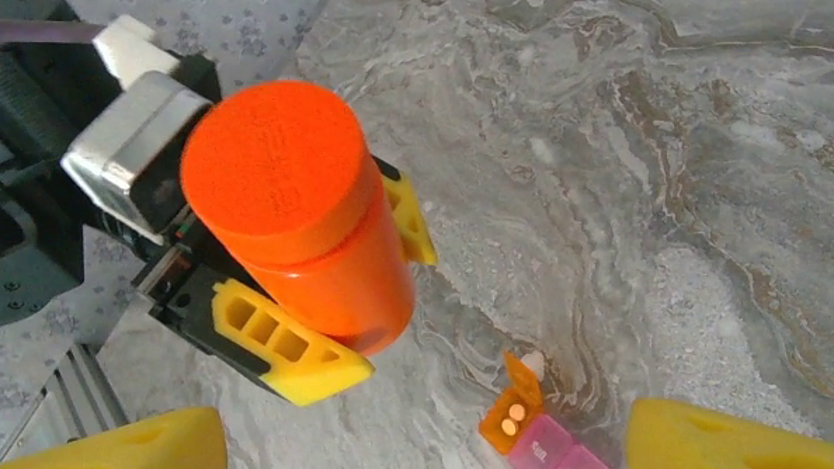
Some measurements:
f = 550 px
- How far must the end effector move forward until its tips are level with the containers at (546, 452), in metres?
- 0.174 m.
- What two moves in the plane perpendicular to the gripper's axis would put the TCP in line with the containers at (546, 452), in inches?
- 3.1 in right and 7.9 in down.
